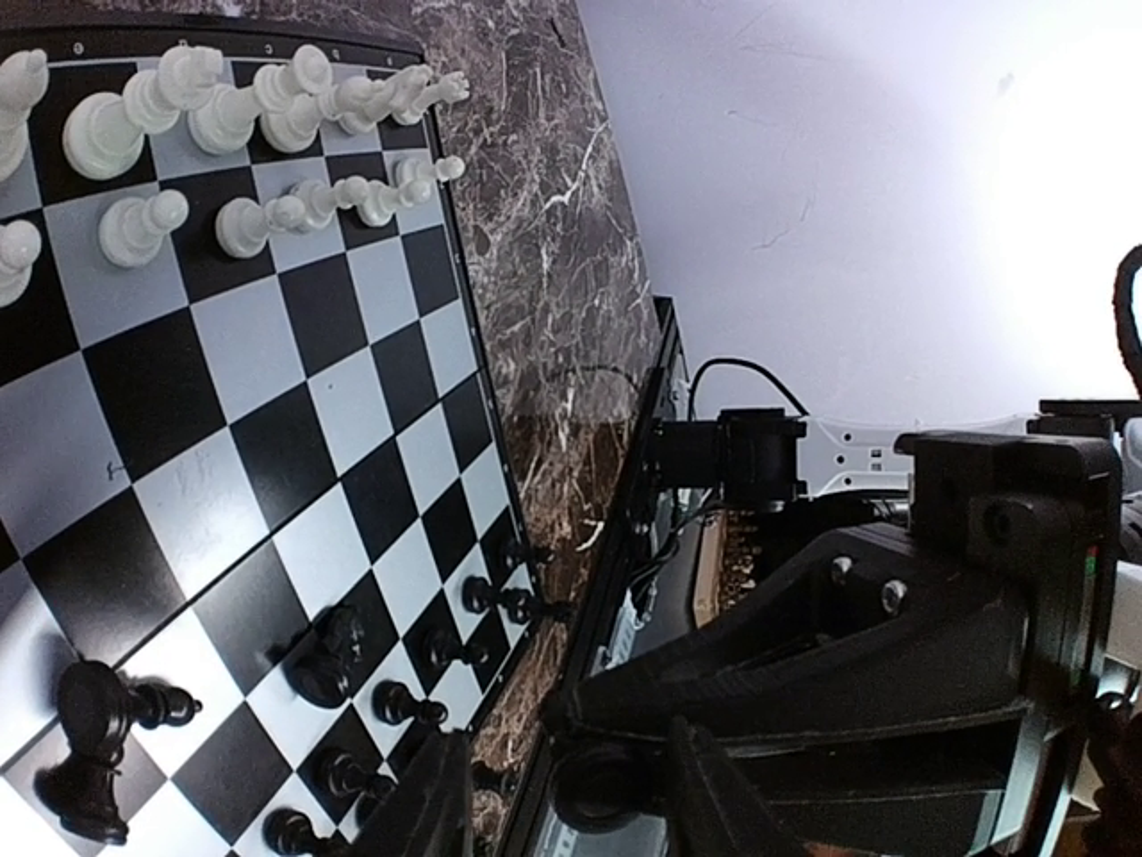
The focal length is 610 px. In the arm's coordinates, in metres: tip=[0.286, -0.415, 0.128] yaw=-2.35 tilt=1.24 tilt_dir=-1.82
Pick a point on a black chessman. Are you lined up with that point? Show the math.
Black chessman: at (100, 706)
Where the gripper would land if lowered vertically: (570, 755)
Error right in the picture ≈ -0.040 m
Error up in the picture ≈ 0.002 m
Picture right, in the arm's axes = (cos(yaw), sin(yaw)) = (cos(-2.35), sin(-2.35)) = (-0.703, -0.711)
Picture up, in the arm's axes = (-sin(yaw), cos(yaw)) = (0.711, -0.703)
Move = error right · picture right + error up · picture up = -0.040 · (-0.703, -0.711) + 0.002 · (0.711, -0.703) = (0.030, 0.027) m
New position = tip + move = (0.286, -0.415) + (0.030, 0.027) = (0.316, -0.388) m
Distance to move = √(0.030² + 0.027²) = 0.040 m
Lined up (within 0.02 m)? 0.040 ≥ 0.02, so no
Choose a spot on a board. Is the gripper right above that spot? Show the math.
Board: at (252, 445)
Where the gripper would land if lowered vertically: (570, 755)
Error right in the picture ≈ 0.015 m (measured in the arm's xy plane; from this camera angle, the point appears left of the landing spot)
Error up in the picture ≈ 0.056 m
Picture right, in the arm's axes = (cos(yaw), sin(yaw)) = (cos(-2.35), sin(-2.35)) = (-0.703, -0.711)
Picture up, in the arm's axes = (-sin(yaw), cos(yaw)) = (0.711, -0.703)
Move = error right · picture right + error up · picture up = 0.015 · (-0.703, -0.711) + 0.056 · (0.711, -0.703) = (0.029, -0.050) m
New position = tip + move = (0.286, -0.415) + (0.029, -0.050) = (0.315, -0.465) m
Distance to move = √(0.029² + (-0.050)²) = 0.058 m
Lined up (within 0.02 m)? 0.058 ≥ 0.02, so no
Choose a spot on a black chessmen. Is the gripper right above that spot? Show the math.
Black chessmen: at (318, 677)
Where the gripper would land if lowered vertically: (570, 755)
Error right in the picture ≈ 0.028 m (measured in the arm's xy plane; from this camera angle, the point appears left of the landing spot)
Error up in the picture ≈ -0.008 m (measured in the arm's xy plane; from this camera angle, the point appears above the landing spot)
Picture right, in the arm's axes = (cos(yaw), sin(yaw)) = (cos(-2.35), sin(-2.35)) = (-0.703, -0.711)
Picture up, in the arm's axes = (-sin(yaw), cos(yaw)) = (0.711, -0.703)
Move = error right · picture right + error up · picture up = 0.028 · (-0.703, -0.711) + (-0.008) · (0.711, -0.703) = (-0.025, -0.014) m
New position = tip + move = (0.286, -0.415) + (-0.025, -0.014) = (0.261, -0.429) m
Distance to move = √((-0.025)² + (-0.014)²) = 0.029 m
Lined up (within 0.02 m)? 0.029 ≥ 0.02, so no
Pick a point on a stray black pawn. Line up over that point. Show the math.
Stray black pawn: at (395, 704)
Where the gripper would land if lowered vertically: (570, 755)
Error right in the picture ≈ 0.066 m (measured in the arm's xy plane; from this camera angle, the point appears left of the landing spot)
Error up in the picture ≈ -0.029 m (measured in the arm's xy plane; from this camera angle, the point appears above the landing spot)
Picture right, in the arm's axes = (cos(yaw), sin(yaw)) = (cos(-2.35), sin(-2.35)) = (-0.703, -0.711)
Picture up, in the arm's axes = (-sin(yaw), cos(yaw)) = (0.711, -0.703)
Move = error right · picture right + error up · picture up = 0.066 · (-0.703, -0.711) + (-0.029) · (0.711, -0.703) = (-0.067, -0.027) m
New position = tip + move = (0.286, -0.415) + (-0.067, -0.027) = (0.219, -0.442) m
Distance to move = √((-0.067)² + (-0.027)²) = 0.072 m
Lined up before the move (within 0.02 m)? 0.072 ≥ 0.02, so no
